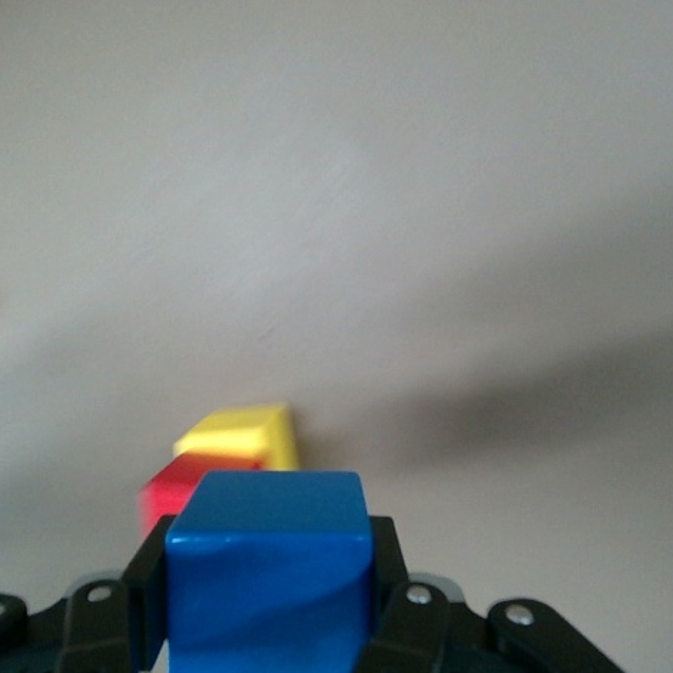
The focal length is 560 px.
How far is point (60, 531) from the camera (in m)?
0.414
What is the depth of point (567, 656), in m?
0.095
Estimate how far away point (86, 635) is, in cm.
10.3
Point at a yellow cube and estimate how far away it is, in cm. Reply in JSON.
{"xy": [252, 430], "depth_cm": 30.4}
